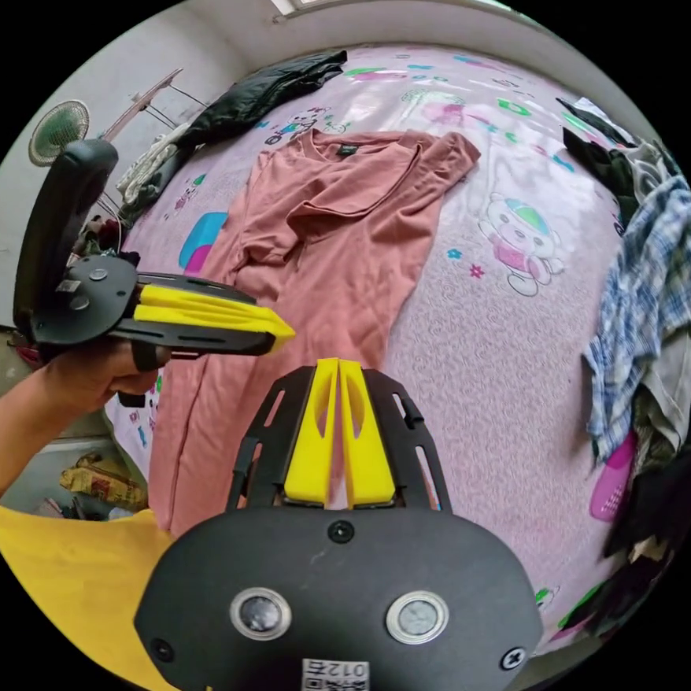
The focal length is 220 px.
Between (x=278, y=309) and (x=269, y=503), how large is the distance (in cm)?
17.3

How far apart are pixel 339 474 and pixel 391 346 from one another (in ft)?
0.39

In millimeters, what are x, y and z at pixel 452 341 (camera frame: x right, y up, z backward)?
(86, 4, -167)

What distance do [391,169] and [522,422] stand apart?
0.28 meters

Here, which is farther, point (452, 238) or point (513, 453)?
point (452, 238)

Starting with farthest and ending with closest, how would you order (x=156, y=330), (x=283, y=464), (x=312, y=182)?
1. (x=312, y=182)
2. (x=156, y=330)
3. (x=283, y=464)

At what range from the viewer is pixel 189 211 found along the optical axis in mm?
323

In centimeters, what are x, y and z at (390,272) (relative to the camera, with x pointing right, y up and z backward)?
(4.0, 6.4, -18.6)

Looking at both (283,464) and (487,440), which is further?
(487,440)

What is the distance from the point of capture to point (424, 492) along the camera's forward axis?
55mm

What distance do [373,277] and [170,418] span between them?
30.4cm

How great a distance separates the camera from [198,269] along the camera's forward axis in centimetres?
26.8

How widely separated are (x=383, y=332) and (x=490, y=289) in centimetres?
10.4

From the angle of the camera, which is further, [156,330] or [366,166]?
[366,166]

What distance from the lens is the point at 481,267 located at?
0.17m

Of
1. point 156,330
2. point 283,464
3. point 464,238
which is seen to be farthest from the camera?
point 464,238

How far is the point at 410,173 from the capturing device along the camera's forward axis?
0.19 metres

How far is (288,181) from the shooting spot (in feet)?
0.80

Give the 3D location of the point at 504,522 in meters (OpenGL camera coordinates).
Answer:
(0.147, -0.154, -0.127)

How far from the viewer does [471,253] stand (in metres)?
0.17

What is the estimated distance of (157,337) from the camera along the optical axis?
0.09 m

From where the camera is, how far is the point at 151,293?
92 mm

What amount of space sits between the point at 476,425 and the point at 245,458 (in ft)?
0.55
